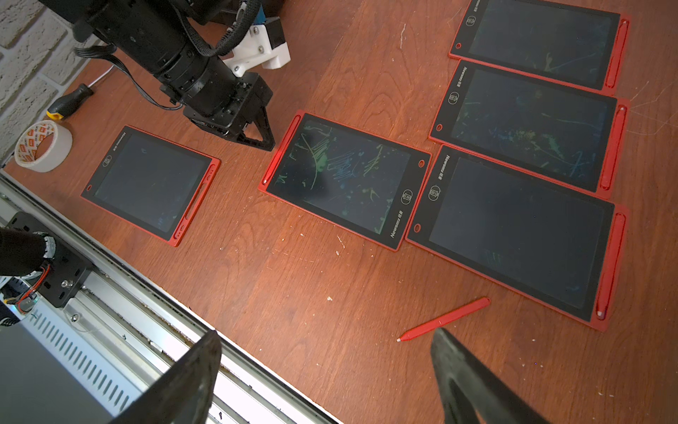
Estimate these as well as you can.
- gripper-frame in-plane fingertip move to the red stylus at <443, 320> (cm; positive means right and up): +13, -15
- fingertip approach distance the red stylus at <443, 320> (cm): 13
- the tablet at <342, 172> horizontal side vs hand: right
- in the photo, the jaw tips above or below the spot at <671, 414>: above
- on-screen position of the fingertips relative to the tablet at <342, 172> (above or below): below
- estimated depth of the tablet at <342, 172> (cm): 34
